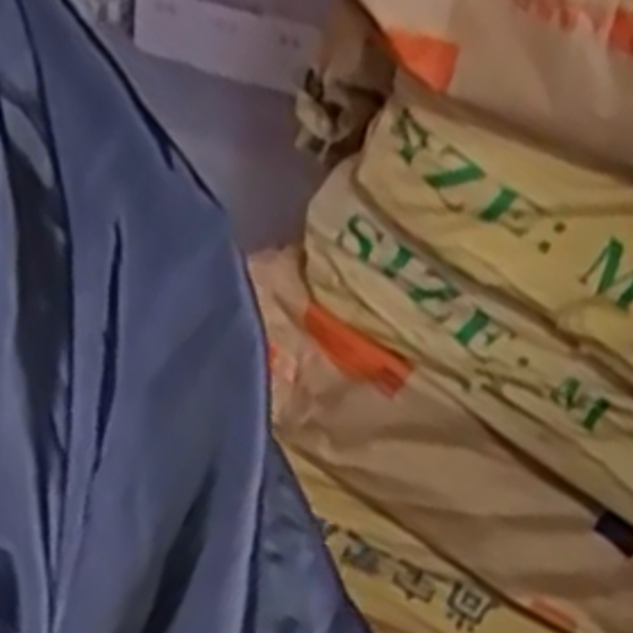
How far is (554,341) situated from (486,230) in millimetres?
108

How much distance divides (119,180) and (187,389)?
1.71 inches

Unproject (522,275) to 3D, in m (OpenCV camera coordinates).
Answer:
(0.159, -0.032, 1.095)

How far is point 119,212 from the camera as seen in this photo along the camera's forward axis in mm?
264

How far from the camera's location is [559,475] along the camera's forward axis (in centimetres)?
119.4

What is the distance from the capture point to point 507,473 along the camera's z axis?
125.4 cm

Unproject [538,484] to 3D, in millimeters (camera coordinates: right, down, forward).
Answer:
(193, 146, 1231)

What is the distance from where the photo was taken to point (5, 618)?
20.2 centimetres

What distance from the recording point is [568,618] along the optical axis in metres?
1.27

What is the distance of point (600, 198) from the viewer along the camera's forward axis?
1056mm

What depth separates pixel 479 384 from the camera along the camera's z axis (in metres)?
1.19

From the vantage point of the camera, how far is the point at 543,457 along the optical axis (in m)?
1.19

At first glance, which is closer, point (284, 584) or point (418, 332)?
point (284, 584)

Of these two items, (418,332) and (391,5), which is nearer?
(391,5)

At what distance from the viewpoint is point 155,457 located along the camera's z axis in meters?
0.28

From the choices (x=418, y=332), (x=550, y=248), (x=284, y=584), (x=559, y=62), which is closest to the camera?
(x=284, y=584)

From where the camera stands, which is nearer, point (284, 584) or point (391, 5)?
point (284, 584)

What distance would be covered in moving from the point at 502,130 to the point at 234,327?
0.81 meters

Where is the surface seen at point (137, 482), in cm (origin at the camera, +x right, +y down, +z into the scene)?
(-3.4, 3.1, 27.5)

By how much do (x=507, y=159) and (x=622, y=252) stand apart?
0.11 metres

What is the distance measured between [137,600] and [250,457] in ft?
0.11

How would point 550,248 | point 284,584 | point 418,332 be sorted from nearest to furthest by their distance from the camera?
point 284,584 < point 550,248 < point 418,332

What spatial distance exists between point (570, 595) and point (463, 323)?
272 millimetres
